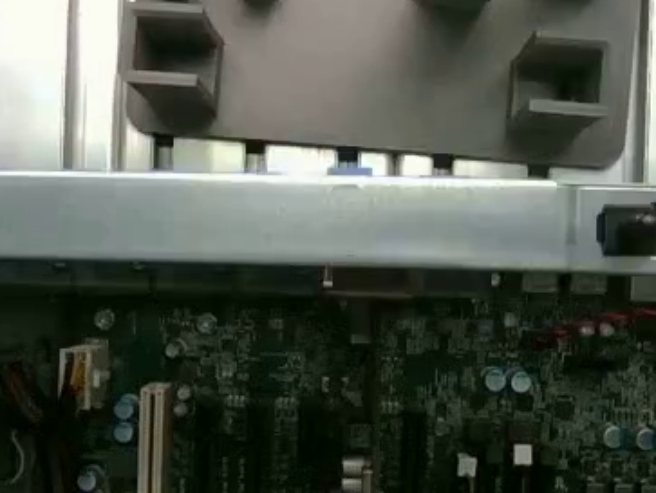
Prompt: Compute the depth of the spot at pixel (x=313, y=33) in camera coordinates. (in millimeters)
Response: 307 millimeters

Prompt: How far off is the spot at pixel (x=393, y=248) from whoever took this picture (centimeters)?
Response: 13.3 centimeters

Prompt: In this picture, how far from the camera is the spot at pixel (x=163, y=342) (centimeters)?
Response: 28.6 centimeters

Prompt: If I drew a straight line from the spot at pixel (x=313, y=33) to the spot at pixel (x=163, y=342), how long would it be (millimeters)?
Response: 144 millimeters

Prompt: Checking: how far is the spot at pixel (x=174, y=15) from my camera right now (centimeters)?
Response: 26.9 centimeters

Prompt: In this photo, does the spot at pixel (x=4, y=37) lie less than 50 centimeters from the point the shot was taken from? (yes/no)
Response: yes

